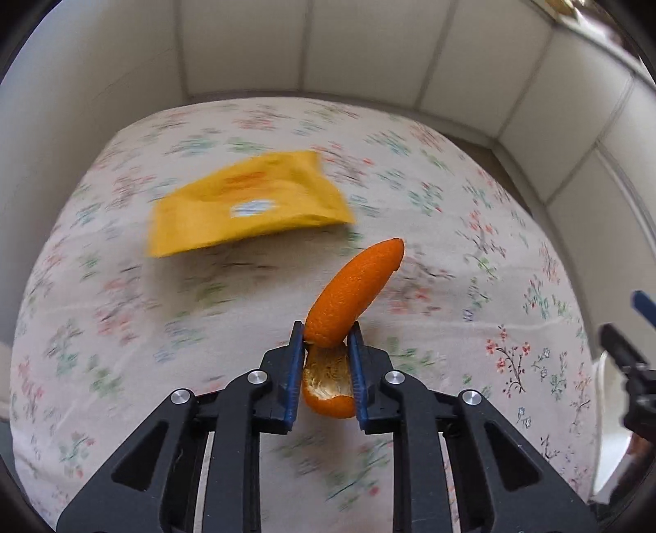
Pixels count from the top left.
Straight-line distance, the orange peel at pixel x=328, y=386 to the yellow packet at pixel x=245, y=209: one hundred eleven millimetres.
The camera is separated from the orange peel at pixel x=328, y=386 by one hundred one millimetres.
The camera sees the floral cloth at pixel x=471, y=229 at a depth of one hundred ninety-seven millimetres.
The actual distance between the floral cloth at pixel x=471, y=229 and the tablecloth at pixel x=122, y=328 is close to two hundred seventy-eight millimetres.
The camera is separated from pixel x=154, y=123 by two hundred eighteen millimetres.
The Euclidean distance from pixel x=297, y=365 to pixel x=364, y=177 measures one hundred sixty-two millimetres.
